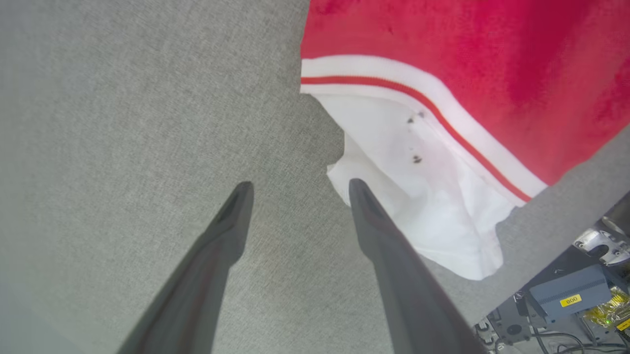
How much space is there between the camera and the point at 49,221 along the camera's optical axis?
0.208m

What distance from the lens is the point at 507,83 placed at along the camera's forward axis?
0.376 feet

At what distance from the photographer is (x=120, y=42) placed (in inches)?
5.75

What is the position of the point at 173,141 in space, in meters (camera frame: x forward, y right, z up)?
(0.158, -0.093, 0.018)

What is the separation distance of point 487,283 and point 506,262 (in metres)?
0.021

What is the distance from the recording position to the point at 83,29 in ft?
0.490

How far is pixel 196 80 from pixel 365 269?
16.6 cm

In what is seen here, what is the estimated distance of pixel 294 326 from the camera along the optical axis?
7.66 inches

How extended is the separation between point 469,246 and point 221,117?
16.1 cm

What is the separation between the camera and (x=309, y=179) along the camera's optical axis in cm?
15.1

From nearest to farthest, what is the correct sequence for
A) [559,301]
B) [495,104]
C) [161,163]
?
[495,104] < [161,163] < [559,301]

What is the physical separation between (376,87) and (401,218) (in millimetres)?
69

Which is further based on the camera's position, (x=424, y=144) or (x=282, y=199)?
(x=282, y=199)

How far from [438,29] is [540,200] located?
0.125 metres

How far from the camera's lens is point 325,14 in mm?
116

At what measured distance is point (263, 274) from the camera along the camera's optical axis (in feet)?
0.588

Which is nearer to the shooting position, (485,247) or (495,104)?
(495,104)

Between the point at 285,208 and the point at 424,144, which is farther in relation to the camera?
the point at 285,208

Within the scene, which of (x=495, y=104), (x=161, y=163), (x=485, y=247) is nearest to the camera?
(x=495, y=104)

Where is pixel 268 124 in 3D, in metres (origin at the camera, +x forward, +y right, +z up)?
(0.144, -0.027, 0.027)

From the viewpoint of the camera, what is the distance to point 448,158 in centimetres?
12.4

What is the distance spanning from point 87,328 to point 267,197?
11.55 inches

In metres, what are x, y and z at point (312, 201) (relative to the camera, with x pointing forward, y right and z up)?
(0.155, -0.001, -0.021)
